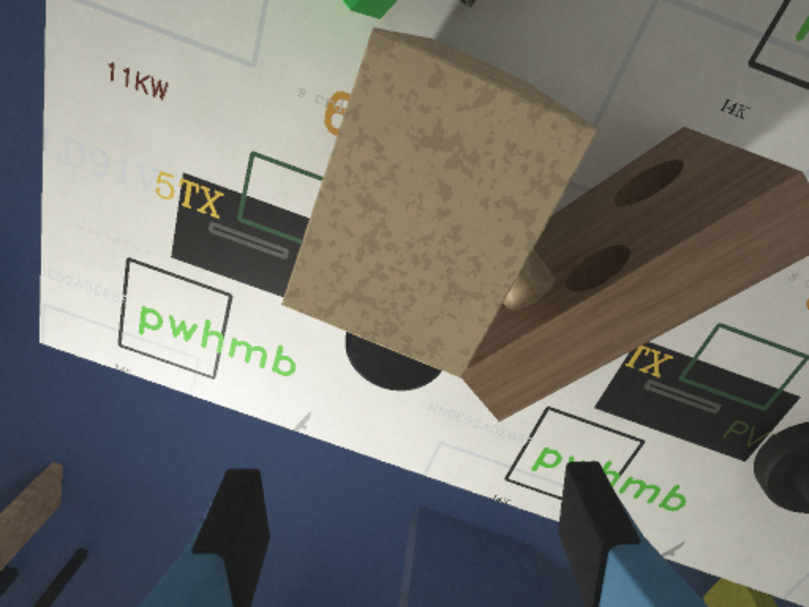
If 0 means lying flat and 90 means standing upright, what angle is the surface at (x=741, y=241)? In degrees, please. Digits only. 0
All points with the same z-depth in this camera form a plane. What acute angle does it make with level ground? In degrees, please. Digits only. 27
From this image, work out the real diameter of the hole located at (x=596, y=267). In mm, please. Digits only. 39
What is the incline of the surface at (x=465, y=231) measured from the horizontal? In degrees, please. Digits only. 0
